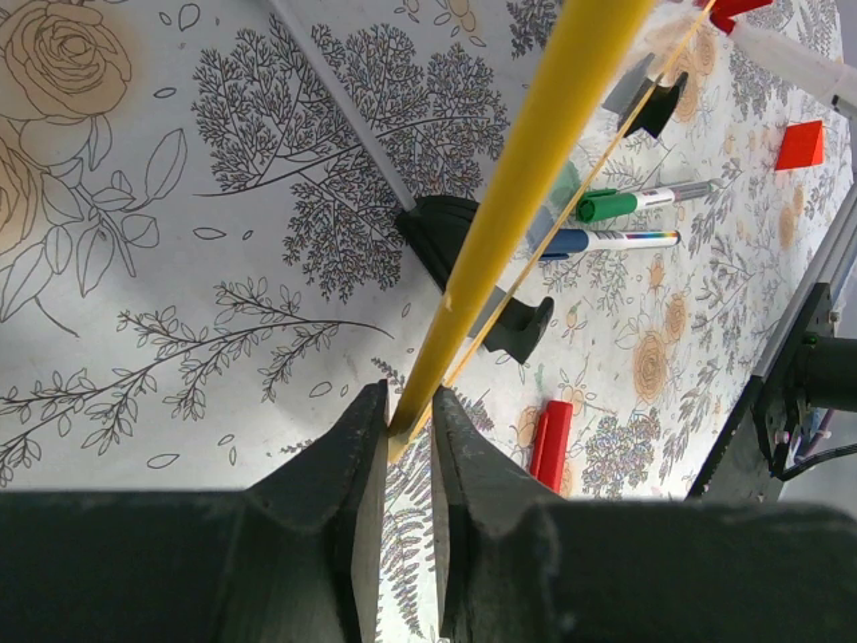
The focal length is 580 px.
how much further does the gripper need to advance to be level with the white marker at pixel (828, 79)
About 6.1 cm.

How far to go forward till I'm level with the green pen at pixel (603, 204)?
About 14.2 cm.

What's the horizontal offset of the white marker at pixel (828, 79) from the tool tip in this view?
Right 10.8 cm.

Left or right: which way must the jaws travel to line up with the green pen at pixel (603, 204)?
Right.

